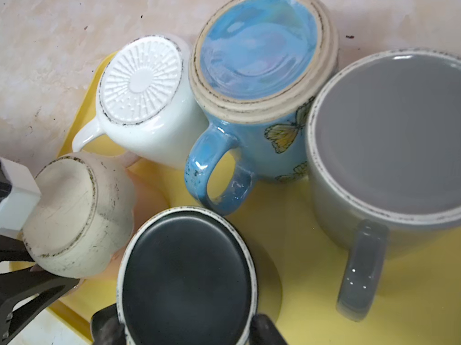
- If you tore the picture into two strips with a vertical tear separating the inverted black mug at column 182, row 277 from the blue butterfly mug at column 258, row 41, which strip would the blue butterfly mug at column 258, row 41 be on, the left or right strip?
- Right
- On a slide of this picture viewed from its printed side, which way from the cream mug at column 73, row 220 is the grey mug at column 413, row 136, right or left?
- Right
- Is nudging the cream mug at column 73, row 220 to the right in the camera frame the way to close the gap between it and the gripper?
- Yes
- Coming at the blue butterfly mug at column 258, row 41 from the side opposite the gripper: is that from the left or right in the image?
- Right
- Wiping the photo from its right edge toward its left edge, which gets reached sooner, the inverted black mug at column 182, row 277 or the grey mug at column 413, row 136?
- The grey mug
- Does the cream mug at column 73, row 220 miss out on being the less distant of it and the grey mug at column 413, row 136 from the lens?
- Yes
